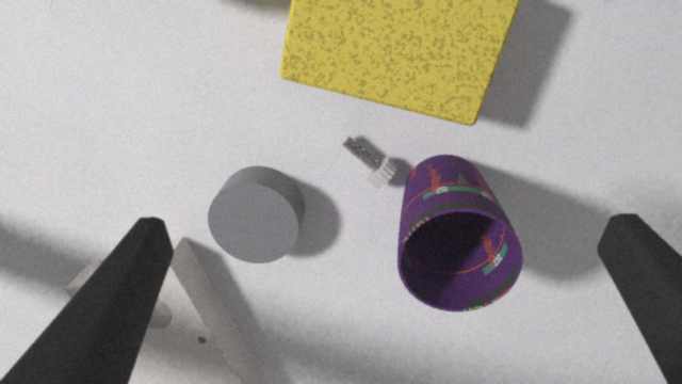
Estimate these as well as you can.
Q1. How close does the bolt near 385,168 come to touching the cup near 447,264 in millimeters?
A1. 10 millimetres

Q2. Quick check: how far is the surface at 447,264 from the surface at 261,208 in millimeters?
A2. 118 millimetres

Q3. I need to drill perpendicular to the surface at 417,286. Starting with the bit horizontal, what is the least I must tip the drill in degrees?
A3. 2°

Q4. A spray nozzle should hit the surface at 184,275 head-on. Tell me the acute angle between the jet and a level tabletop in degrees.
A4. 1°

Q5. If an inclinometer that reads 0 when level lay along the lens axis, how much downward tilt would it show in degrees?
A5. 64°

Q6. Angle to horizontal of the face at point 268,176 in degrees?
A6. 90°

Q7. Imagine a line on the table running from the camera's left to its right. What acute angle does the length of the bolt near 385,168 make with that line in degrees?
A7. 41°

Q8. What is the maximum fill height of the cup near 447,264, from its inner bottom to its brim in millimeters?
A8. 74 millimetres

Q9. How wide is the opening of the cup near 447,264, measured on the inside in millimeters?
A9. 58 millimetres

